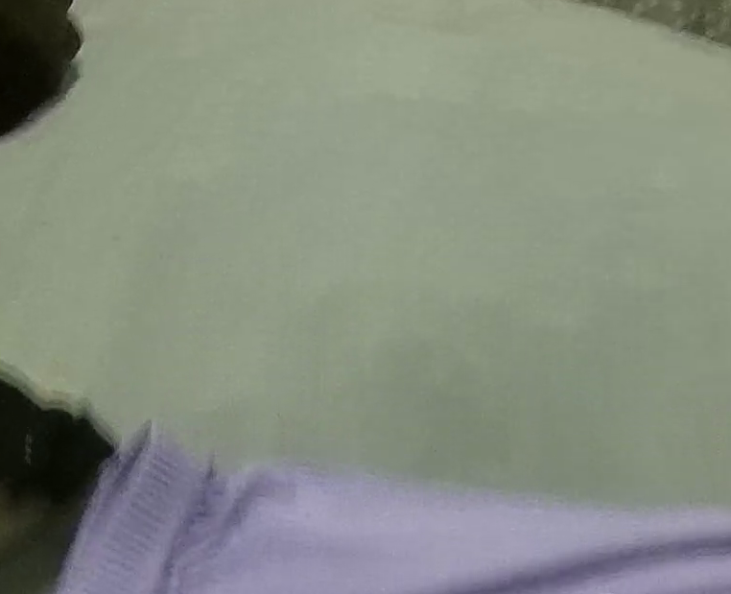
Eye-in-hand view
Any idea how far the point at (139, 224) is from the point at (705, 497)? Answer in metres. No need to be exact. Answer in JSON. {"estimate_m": 0.32}
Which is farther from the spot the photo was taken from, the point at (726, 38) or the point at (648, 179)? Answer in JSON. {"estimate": "point at (726, 38)"}
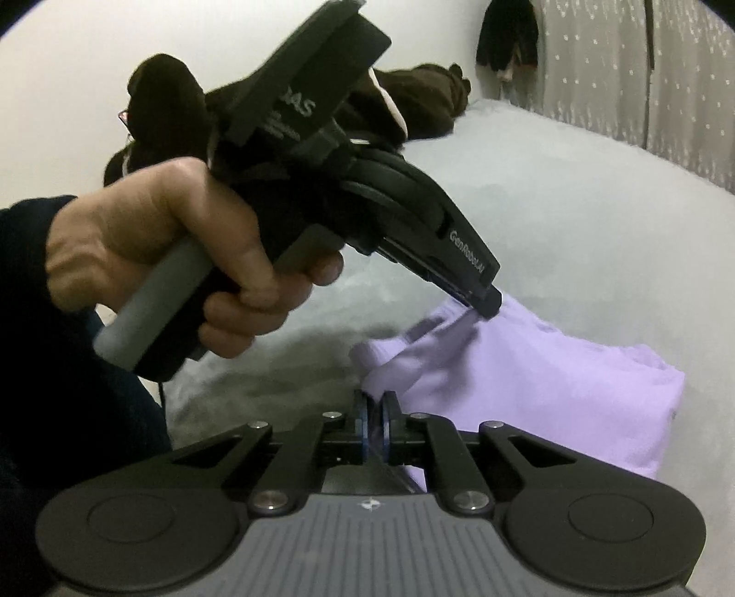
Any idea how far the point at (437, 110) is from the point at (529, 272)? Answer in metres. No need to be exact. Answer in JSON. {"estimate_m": 0.68}
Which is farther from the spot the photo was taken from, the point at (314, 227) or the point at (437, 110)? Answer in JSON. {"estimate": "point at (437, 110)"}
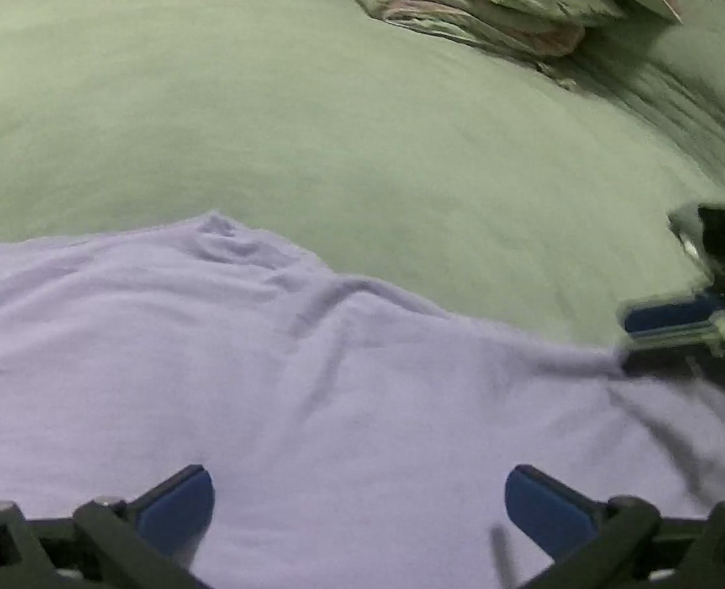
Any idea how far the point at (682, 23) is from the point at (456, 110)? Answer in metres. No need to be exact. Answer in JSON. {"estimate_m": 0.74}
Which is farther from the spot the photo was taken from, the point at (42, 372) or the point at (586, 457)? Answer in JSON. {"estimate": "point at (586, 457)"}
